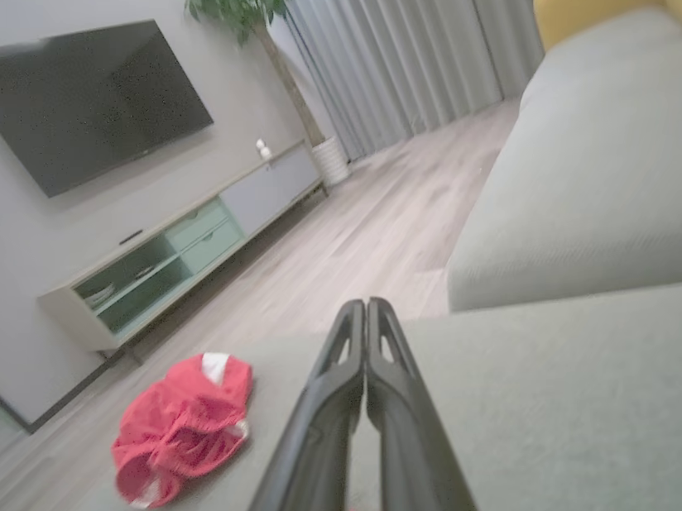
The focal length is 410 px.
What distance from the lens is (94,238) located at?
7.458 ft

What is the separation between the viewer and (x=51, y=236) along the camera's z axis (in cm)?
211.5

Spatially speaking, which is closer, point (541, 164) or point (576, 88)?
point (541, 164)

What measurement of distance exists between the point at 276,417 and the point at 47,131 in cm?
232.0

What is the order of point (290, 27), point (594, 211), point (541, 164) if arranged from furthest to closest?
point (290, 27), point (541, 164), point (594, 211)

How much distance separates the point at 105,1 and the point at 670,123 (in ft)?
9.984

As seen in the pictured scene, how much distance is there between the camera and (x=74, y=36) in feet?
7.557

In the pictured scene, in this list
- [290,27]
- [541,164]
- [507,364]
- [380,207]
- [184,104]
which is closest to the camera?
[507,364]

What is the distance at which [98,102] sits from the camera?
2.343 m

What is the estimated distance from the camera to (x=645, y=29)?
58.67 inches

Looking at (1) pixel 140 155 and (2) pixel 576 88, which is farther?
(1) pixel 140 155

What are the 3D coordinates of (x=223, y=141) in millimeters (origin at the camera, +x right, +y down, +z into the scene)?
(-863, -837, 3110)

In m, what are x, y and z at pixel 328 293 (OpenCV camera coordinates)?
(-0.049, 0.157, 1.677)

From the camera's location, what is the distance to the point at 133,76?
253.8cm

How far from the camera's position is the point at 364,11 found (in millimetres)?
3585

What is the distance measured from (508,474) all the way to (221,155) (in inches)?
122.31

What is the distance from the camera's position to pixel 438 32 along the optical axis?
341.0cm

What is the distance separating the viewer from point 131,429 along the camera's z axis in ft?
1.479

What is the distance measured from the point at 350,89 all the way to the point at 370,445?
13.385ft

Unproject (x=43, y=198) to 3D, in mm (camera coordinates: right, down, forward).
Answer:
(-1497, -284, 2115)

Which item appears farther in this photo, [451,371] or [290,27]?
[290,27]

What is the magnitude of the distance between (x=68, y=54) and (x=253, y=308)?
1.716 meters

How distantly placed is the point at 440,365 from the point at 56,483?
160.4 cm
